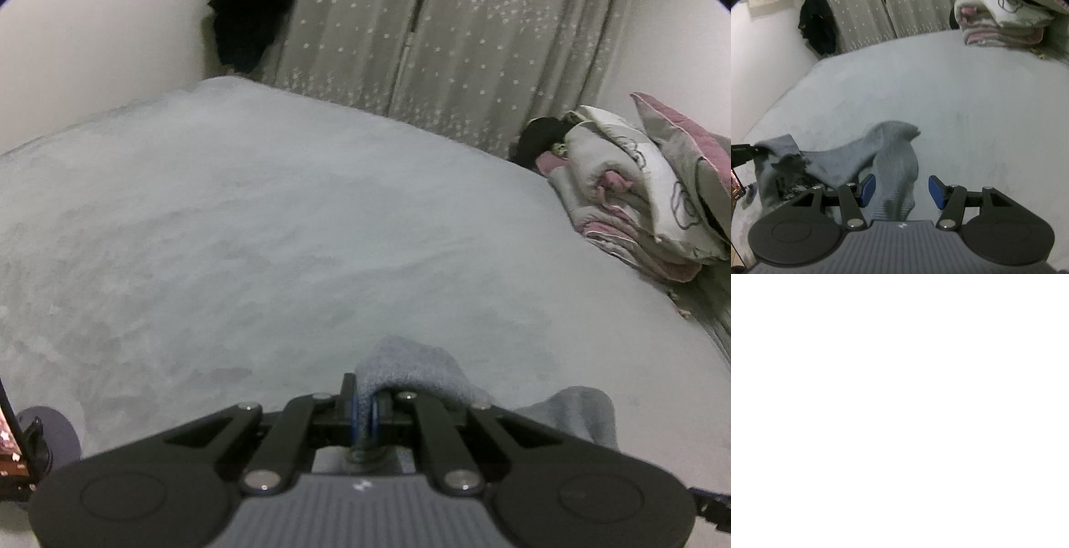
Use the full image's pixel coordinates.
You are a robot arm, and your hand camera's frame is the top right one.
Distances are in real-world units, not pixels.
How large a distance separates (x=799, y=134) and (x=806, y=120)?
0.236ft

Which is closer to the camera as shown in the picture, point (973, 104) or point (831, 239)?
point (831, 239)

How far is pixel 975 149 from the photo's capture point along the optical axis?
20.9 centimetres

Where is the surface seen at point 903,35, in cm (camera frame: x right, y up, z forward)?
(3.0, 144.1, 181.7)

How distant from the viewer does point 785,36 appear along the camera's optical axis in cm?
132.0

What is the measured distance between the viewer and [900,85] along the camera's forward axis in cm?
42.8

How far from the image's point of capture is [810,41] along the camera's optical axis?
1.614 meters

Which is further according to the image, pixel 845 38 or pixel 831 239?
pixel 845 38

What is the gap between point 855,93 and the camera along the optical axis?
48.1cm

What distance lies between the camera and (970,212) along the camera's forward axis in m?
0.134

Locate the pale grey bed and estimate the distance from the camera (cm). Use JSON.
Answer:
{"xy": [963, 101], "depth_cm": 29.8}

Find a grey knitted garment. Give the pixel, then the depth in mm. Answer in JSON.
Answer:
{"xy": [849, 156], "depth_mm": 226}

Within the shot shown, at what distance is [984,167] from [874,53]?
1003 mm

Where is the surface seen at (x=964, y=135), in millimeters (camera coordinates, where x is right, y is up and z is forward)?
(100, 7, 233)

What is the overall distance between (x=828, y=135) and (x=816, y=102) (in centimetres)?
29.9

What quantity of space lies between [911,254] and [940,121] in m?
0.251

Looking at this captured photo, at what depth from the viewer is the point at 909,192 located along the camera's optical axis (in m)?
0.168

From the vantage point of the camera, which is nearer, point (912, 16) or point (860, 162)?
point (860, 162)

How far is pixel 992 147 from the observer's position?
202mm
